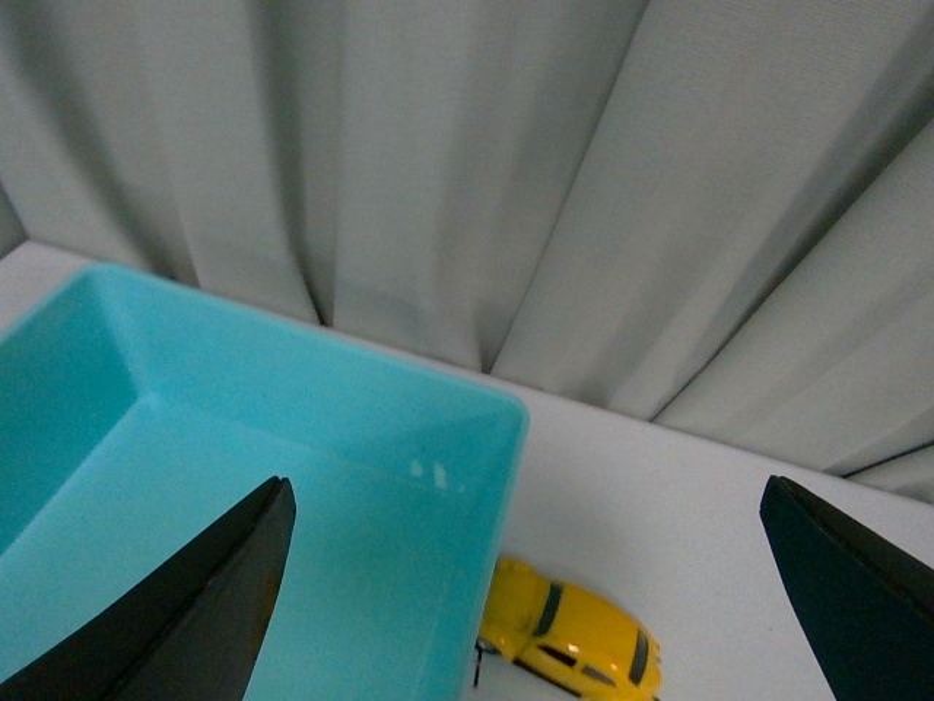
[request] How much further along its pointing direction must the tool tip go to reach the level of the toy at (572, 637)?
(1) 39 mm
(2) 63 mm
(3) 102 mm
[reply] (3)
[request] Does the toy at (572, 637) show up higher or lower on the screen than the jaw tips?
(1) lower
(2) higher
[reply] (1)
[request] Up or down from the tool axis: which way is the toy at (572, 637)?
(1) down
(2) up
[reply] (1)
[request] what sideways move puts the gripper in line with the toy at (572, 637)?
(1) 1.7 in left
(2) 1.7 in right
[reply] (2)
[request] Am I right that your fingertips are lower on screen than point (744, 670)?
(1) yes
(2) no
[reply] (2)
